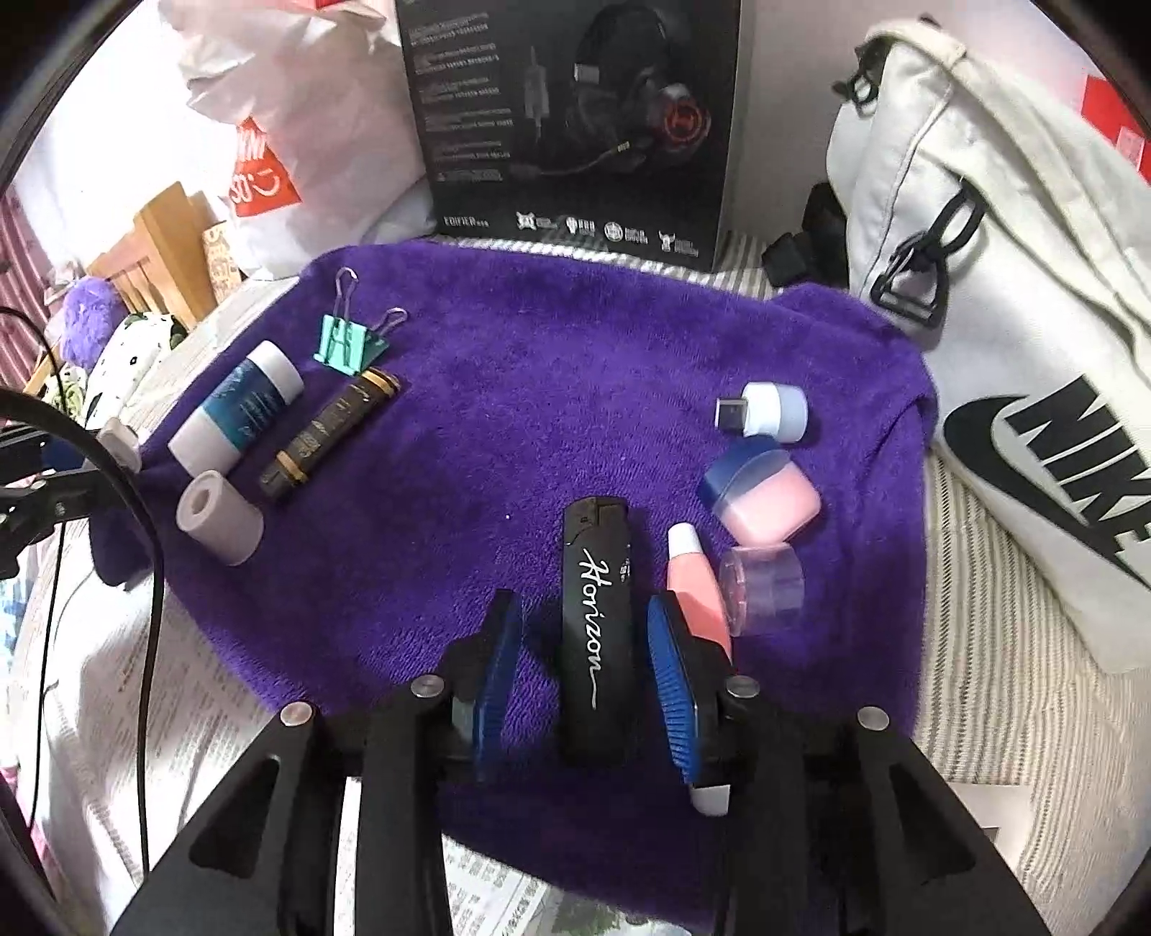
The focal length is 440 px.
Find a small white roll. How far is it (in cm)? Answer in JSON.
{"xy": [219, 528], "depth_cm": 12.8}
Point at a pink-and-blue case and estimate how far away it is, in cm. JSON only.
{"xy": [763, 490], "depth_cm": 13.4}
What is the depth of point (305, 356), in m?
0.212
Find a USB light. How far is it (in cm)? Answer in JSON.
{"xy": [767, 412], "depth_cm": 15.1}
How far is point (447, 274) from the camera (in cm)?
21.0
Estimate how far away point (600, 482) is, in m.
0.159
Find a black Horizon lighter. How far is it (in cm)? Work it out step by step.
Pixel: (596, 634)
Edges: (562, 630), (638, 629)
Size in pixels = sqrt((638 - 562)^2 + (630 - 629)^2) = 76 px
Real size: about 2.2 cm
Depth = focal length * real size / size in pixels = 440 * 2.2 / 76 = 12.7 cm
